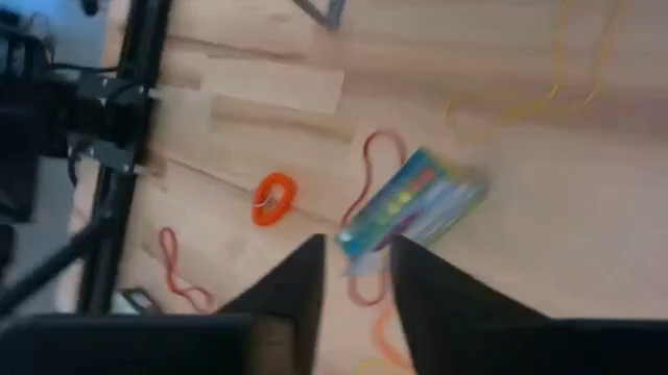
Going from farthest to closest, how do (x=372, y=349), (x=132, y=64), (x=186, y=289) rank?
(x=132, y=64) → (x=186, y=289) → (x=372, y=349)

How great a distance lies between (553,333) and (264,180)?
318 millimetres

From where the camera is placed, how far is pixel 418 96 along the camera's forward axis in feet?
0.887

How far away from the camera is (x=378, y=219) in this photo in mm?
178

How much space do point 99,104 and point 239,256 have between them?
0.272m

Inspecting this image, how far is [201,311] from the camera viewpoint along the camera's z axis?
0.398 m

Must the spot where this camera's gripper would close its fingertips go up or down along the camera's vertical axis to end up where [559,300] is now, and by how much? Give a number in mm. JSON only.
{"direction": "down", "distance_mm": 52}

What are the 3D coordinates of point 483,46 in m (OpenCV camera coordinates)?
(0.112, -0.105, 0.246)

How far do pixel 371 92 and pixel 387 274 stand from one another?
155 millimetres

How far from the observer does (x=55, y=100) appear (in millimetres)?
378

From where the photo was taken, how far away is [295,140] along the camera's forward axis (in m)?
0.335

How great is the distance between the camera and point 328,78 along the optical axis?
0.318m

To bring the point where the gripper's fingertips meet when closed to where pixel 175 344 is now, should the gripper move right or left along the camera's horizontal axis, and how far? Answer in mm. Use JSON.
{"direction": "left", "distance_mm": 28}

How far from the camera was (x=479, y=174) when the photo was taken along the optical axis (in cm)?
24.3

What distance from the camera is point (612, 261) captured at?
0.659 ft

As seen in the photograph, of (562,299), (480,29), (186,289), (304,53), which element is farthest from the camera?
(186,289)

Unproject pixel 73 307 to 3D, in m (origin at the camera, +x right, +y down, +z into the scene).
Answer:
(-0.414, 0.190, 0.538)

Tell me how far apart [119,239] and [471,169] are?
486 millimetres

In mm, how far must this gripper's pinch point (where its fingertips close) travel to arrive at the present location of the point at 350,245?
77

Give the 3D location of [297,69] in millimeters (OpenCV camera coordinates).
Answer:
(-33, -121, 338)

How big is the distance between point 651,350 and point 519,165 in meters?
0.219

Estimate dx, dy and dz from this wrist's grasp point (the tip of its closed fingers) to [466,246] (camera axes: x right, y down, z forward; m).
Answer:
(0.088, 0.023, 0.137)

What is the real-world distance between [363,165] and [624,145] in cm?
17.5

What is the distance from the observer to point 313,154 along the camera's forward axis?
1.058ft

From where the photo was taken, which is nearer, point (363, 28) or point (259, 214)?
point (363, 28)

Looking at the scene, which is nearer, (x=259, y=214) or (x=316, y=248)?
(x=316, y=248)

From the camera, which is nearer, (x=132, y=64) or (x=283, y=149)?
(x=283, y=149)
